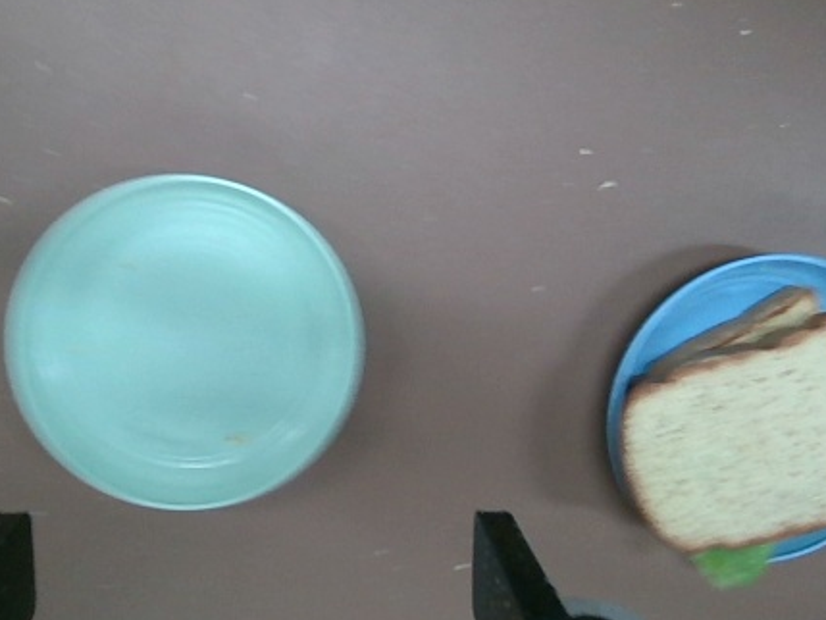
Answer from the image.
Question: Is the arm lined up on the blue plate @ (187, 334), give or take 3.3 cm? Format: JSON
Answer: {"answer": false}

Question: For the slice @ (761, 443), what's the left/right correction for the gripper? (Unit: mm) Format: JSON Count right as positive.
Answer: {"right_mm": 275}

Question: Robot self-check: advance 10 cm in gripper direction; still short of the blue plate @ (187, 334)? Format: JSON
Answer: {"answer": true}

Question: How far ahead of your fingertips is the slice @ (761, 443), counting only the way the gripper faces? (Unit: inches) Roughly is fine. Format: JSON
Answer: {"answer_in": 10}

